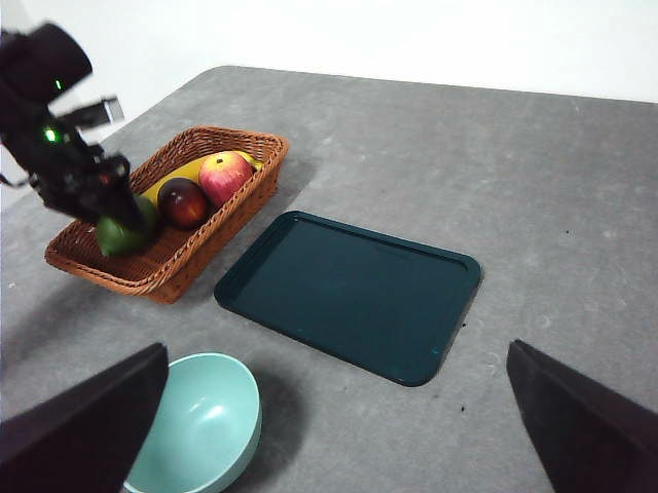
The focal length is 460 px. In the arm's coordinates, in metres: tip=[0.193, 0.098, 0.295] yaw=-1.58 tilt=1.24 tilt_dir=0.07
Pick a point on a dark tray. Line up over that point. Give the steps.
Dark tray: pixel (377, 300)
Spot straight below the gripper: below the picture
Gap right in the picture ≈ -0.015 m
Gap up in the picture ≈ 0.251 m
Picture right, in the arm's axes = (cos(yaw), sin(yaw)) = (cos(-1.58), sin(-1.58)) = (-0.009, -1.000)
Picture up, in the arm's axes = (-sin(yaw), cos(yaw)) = (1.000, -0.009)
Move = gap right × picture right + gap up × picture up = -0.015 × (-0.009, -1.000) + 0.251 × (1.000, -0.009) = (0.251, 0.013) m
New position = tip + move = (0.193, 0.098) + (0.251, 0.013) = (0.444, 0.111) m
Distance to move = √(0.251² + 0.013²) = 0.251 m
Lined up before moving (within 0.02 m)? 0.251 ≥ 0.02, so no
